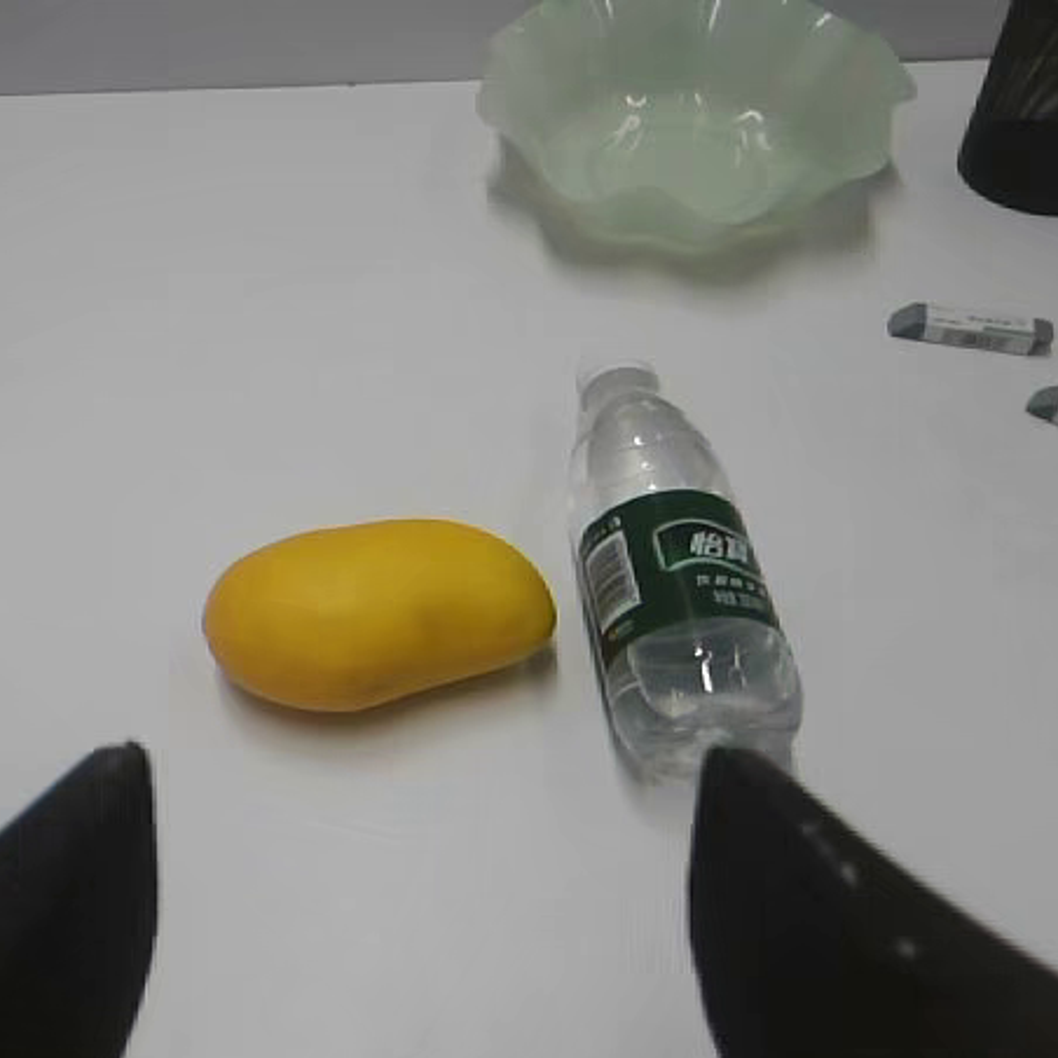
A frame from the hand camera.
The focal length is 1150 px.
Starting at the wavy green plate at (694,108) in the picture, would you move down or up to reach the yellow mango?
Down
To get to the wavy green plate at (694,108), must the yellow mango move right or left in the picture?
Right
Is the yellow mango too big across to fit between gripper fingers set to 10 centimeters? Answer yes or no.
No
